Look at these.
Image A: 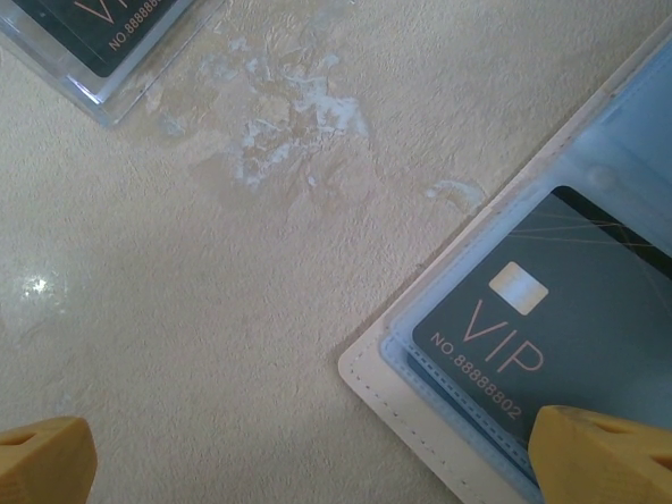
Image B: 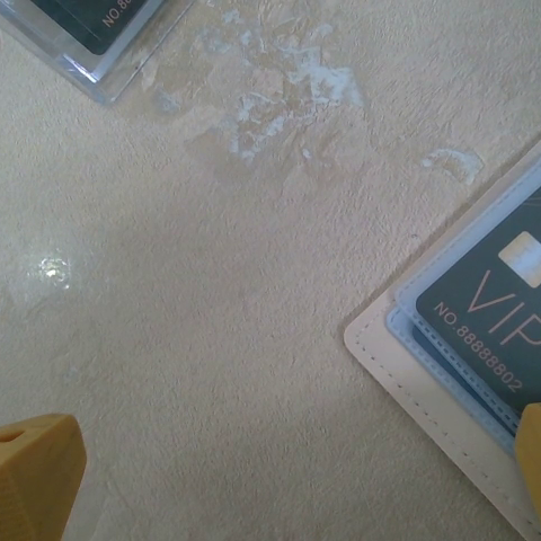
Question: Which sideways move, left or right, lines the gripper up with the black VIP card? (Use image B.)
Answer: left

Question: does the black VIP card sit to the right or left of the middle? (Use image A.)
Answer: right

